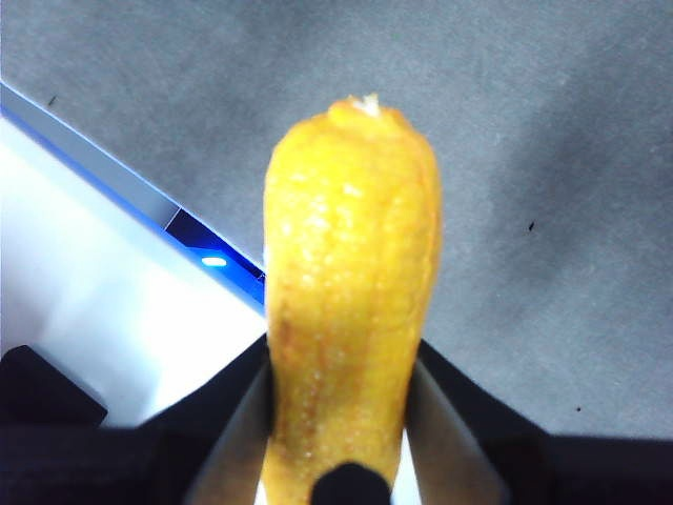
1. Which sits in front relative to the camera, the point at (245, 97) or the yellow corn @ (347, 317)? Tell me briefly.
The yellow corn @ (347, 317) is in front.
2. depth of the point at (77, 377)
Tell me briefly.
Roughly 35.9 centimeters.
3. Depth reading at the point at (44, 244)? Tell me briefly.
Maybe 35.5 centimeters.
